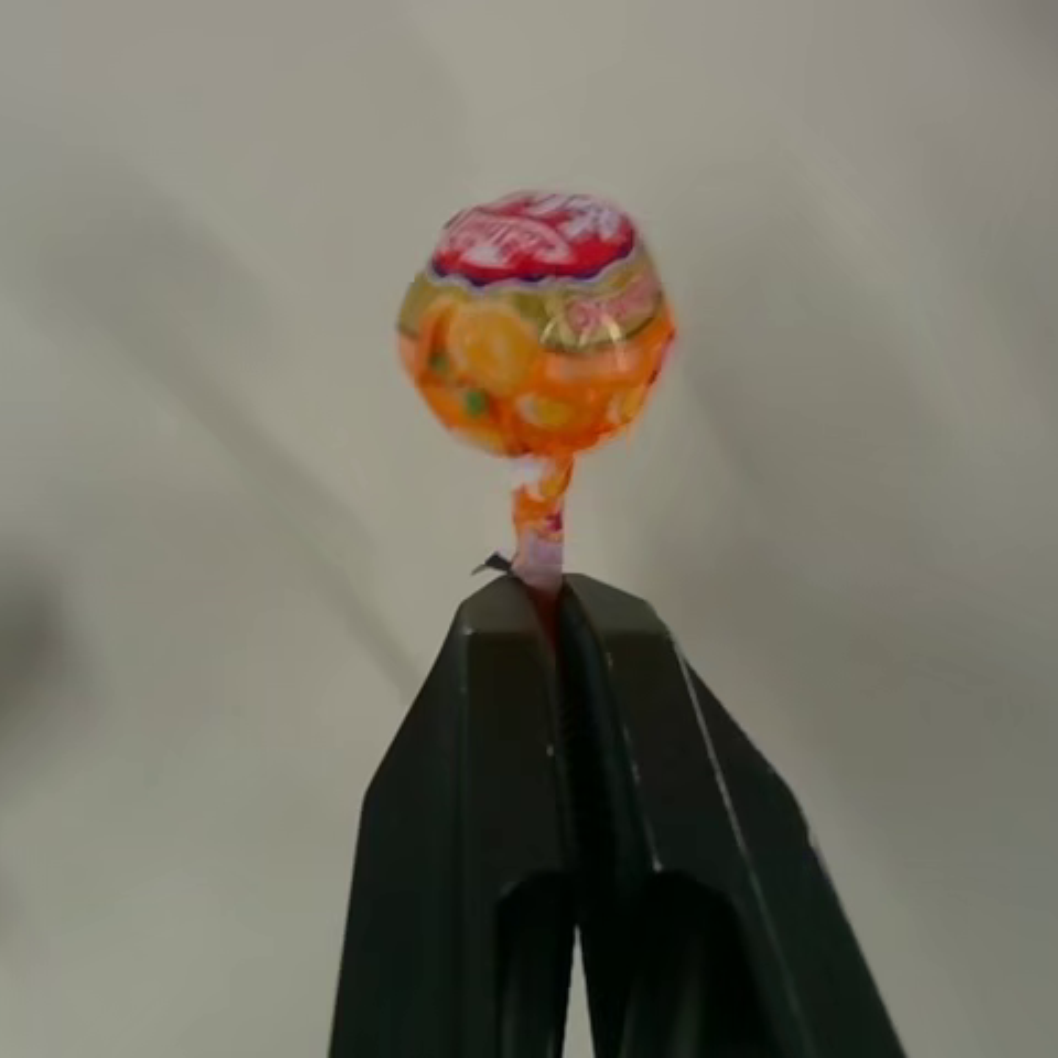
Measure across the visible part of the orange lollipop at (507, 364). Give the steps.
Physical size ≈ 2.7 cm
Endpoints: (399, 314), (628, 422)
Size in pixels = √((628 - 399)² + (422 - 314)²) = 253 px
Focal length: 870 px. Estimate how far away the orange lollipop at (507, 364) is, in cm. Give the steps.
Depth = focal length × physical size / size in pixels = 870 × 2.7 / 253 = 9.3 cm
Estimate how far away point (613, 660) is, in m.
0.076
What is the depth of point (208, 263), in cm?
13.5
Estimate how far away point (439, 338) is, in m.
0.090
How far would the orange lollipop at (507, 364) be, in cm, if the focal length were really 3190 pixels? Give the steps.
Depth = focal length × physical size / size in pixels = 3190 × 2.7 / 253 = 34.0 cm
